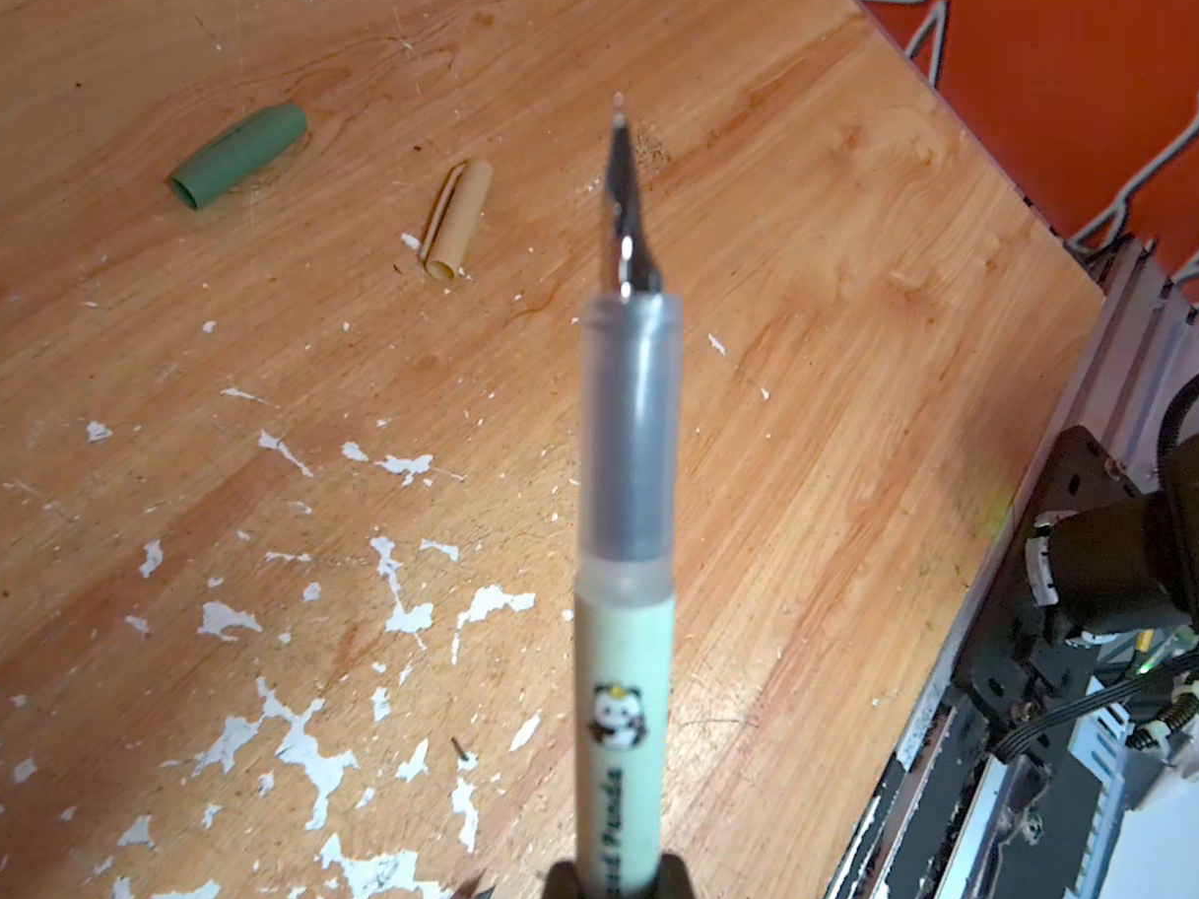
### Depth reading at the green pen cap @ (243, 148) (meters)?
Maybe 0.258 meters.

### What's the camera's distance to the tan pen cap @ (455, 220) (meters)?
0.284 meters.

